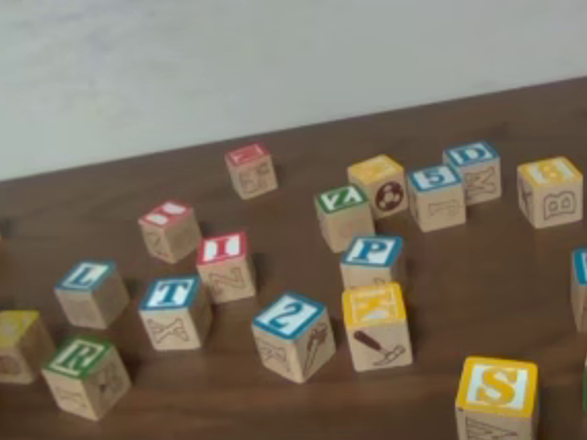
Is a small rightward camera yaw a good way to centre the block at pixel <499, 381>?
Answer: yes
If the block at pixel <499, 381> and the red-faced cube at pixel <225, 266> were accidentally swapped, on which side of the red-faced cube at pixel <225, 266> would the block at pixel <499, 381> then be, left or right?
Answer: left
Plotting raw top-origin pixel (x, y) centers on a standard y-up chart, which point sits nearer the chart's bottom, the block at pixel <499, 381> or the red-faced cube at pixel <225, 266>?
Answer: the red-faced cube
